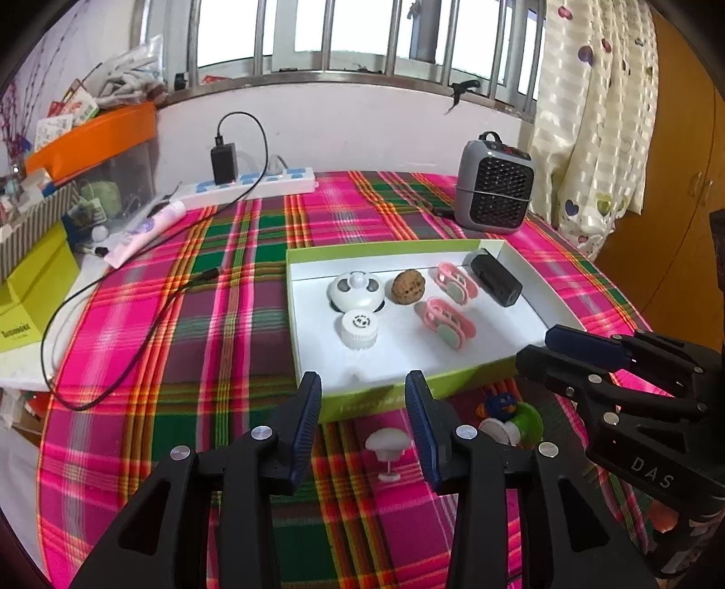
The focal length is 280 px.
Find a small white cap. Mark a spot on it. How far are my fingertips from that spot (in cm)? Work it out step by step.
Where the fingertips would meet: pixel (361, 380), depth ≈ 13.1 cm
Small white cap: pixel (359, 330), depth ≈ 19.5 cm
Forward = object depth − fingertip depth = 19.5 − 13.1 = 6.4 cm
Right of the fingertips ≈ -0.2 cm
Down from the fingertips ≈ -1.9 cm
Straight-line distance = √(forward² + right² + down²) = √(6.4² + (-0.2)² + (-1.9)²) = 6.7 cm
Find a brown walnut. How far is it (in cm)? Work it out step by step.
Position in the image: (408, 287)
Opposite edges: (407, 269), (407, 304)
Span in the image = 304 − 269 = 35 px
Physical span ≈ 2.9 cm
Distance = focal length × physical span ÷ span in the image = 280 × 2.9 ÷ 35 = 23.2 cm
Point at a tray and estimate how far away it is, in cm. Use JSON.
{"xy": [526, 272], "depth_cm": 25.8}
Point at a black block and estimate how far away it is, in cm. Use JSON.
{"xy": [496, 279], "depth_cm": 25.1}
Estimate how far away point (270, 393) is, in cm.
17.5
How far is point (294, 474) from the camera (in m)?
0.066
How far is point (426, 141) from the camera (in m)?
0.560
